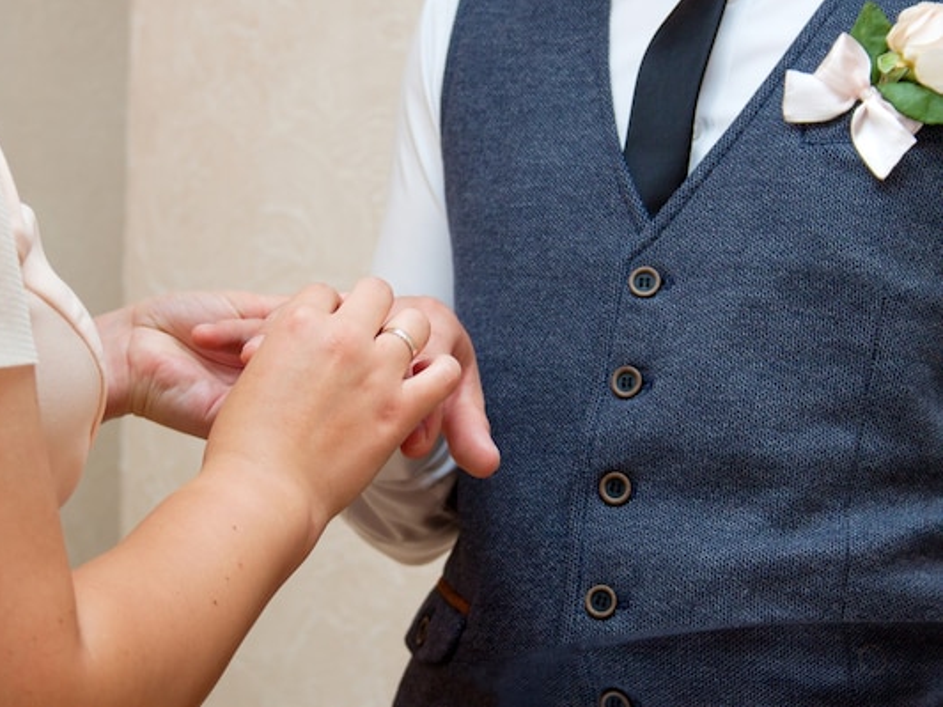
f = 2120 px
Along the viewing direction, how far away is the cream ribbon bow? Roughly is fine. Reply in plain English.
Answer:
Depth: 95 centimetres.
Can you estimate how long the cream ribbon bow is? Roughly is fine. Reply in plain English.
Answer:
I'd put the cream ribbon bow at 6 centimetres.
